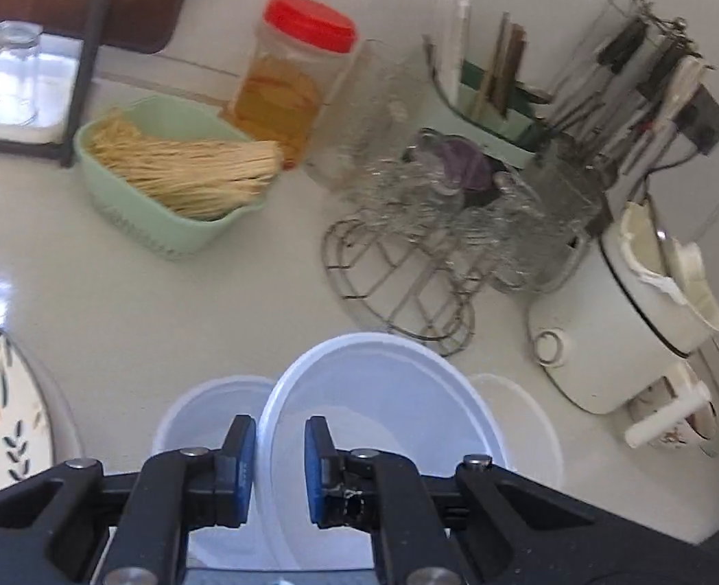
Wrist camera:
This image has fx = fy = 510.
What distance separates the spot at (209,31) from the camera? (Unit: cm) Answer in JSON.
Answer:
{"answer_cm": 47.8}
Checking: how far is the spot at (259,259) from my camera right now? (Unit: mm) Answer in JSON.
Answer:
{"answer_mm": 422}
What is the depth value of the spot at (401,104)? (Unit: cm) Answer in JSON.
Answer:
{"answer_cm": 47.4}
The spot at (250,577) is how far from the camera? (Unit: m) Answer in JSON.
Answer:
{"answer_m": 0.059}
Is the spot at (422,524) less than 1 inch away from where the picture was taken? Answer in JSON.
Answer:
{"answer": false}
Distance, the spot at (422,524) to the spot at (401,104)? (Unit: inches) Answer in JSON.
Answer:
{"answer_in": 17.9}
